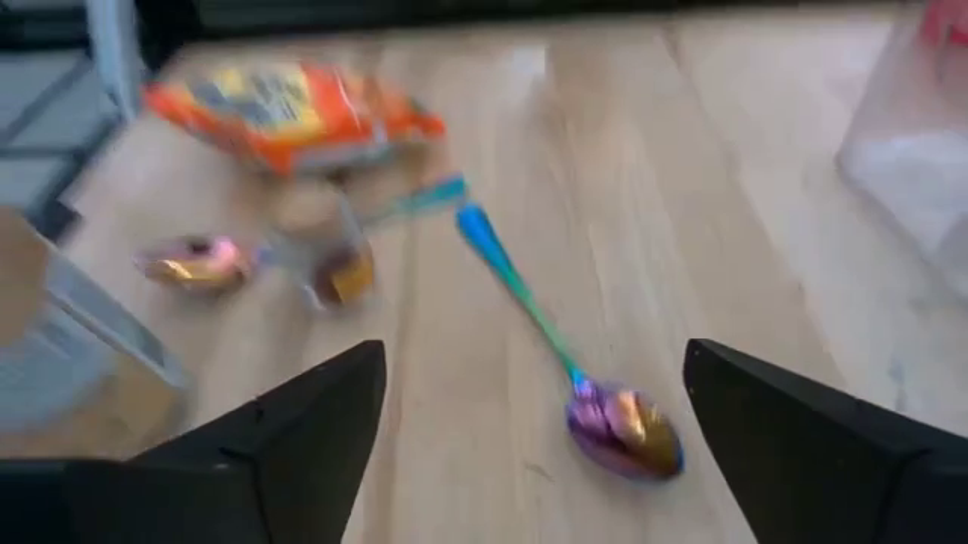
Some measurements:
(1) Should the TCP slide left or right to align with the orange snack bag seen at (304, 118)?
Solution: left
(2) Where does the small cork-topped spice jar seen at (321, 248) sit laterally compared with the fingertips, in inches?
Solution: left 3 inches
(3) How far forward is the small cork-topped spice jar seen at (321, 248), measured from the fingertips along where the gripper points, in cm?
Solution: approx. 10 centimetres
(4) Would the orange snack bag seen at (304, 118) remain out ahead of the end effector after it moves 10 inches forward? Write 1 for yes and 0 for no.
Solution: 0
